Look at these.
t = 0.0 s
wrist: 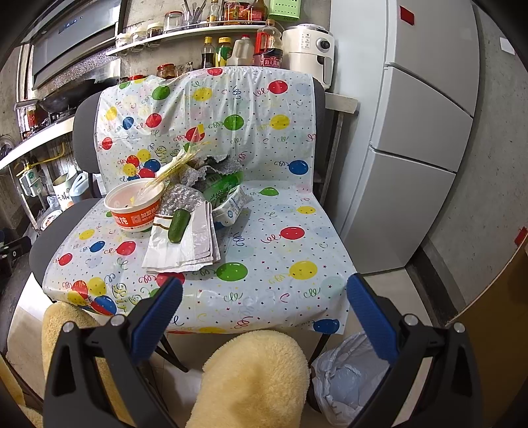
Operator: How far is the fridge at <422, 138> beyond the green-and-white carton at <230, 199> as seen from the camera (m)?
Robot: 0.061 m
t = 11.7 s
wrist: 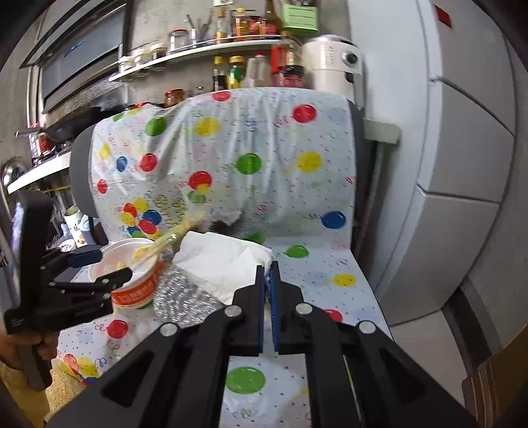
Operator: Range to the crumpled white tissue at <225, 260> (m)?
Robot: 0.139 m
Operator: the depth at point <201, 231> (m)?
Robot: 0.288 m
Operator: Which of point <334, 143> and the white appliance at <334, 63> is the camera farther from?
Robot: the white appliance at <334, 63>
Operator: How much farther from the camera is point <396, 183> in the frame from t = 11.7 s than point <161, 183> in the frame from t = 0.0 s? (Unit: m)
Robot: 0.110 m
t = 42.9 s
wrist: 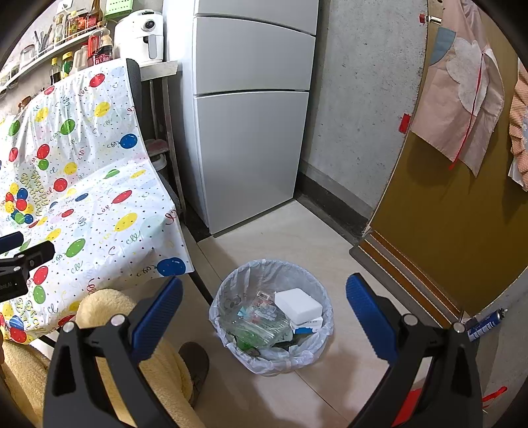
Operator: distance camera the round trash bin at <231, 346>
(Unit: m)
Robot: 0.345 m
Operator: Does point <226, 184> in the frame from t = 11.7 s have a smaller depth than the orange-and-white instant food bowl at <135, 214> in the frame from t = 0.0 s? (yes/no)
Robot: no
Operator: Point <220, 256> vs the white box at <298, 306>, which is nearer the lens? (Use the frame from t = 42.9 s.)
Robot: the white box at <298, 306>
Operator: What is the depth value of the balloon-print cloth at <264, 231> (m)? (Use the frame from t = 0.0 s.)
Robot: 0.425 m
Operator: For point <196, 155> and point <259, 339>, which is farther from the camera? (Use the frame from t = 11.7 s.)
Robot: point <196, 155>
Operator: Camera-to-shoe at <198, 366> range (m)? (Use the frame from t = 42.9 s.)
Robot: 0.488 m
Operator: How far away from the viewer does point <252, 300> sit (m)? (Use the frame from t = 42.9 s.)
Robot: 0.506 m
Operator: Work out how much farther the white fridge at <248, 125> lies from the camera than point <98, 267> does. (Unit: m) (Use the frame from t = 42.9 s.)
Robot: 0.416 m
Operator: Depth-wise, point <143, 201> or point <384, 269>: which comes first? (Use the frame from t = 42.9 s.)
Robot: point <143, 201>
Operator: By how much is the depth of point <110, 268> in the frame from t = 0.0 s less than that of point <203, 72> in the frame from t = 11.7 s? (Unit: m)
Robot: 0.376 m
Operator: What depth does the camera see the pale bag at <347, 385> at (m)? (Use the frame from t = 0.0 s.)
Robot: 0.365 m
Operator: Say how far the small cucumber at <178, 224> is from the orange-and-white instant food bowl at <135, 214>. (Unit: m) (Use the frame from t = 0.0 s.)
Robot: 0.096 m
